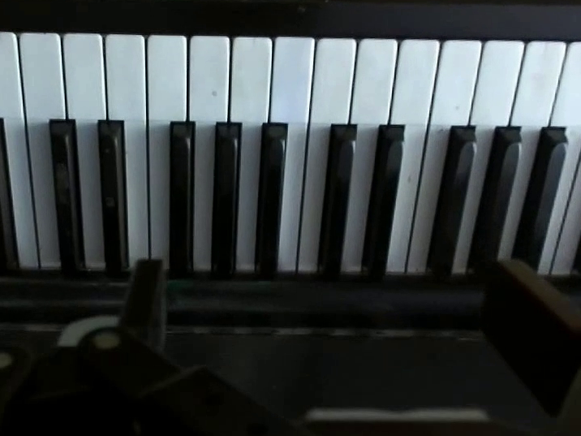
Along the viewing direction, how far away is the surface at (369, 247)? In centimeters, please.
38.2

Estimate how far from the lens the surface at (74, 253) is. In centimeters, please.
35.4

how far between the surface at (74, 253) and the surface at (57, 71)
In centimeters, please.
11.0

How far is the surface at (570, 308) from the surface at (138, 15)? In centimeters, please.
28.0

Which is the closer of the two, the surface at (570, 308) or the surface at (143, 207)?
surface at (570, 308)

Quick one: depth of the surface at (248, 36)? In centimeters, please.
34.4

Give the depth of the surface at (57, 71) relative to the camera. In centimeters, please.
32.2

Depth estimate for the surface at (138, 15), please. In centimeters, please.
33.4

